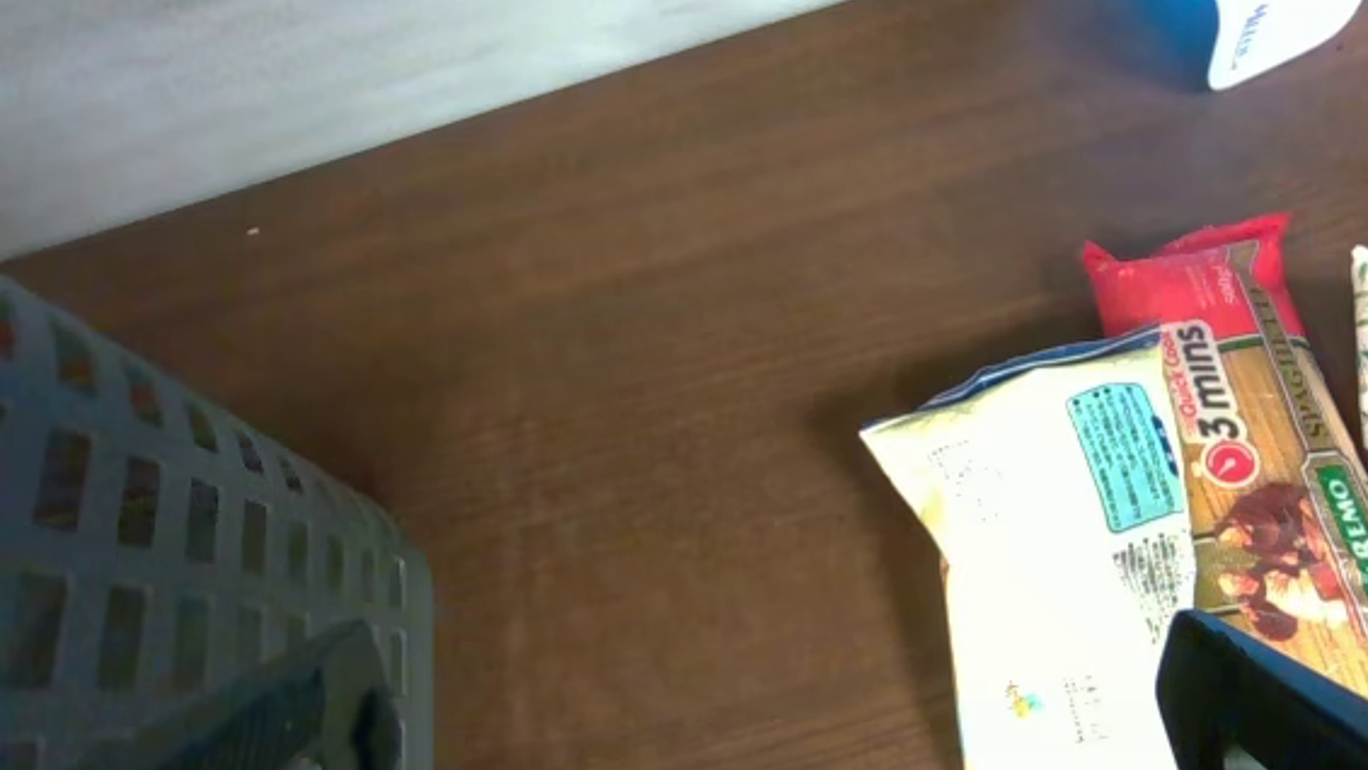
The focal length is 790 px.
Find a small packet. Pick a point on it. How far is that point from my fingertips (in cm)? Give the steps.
Where the fingertips would meet: at (769, 660), depth ≈ 9.5 cm
Small packet: at (1030, 463), depth ≈ 32.6 cm
Ahead = object depth - fingertip depth = 32.6 - 9.5 = 23.1 cm
Right of the fingertips ≈ 10.6 cm
Down from the fingertips ≈ 0.0 cm
Total distance = √(ahead² + right² + down²) = √(23.1² + 10.6² + 0.0²) = 25.4 cm
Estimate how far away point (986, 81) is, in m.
0.454
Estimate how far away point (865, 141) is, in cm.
45.1
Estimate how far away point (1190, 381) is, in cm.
33.1
